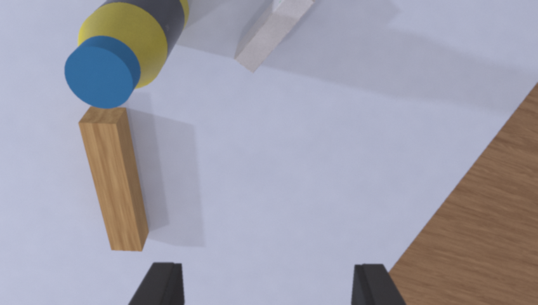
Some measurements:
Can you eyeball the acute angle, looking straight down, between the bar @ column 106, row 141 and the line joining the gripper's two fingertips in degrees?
89 degrees.
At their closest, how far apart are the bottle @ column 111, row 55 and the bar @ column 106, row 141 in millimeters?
58 millimetres.
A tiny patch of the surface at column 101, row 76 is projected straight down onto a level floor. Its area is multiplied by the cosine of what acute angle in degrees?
0 degrees.
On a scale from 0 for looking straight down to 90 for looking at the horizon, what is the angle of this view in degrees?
35 degrees.
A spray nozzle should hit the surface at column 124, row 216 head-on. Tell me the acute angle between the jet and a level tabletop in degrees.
90 degrees.
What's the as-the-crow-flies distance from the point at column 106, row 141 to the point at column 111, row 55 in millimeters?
136 millimetres.
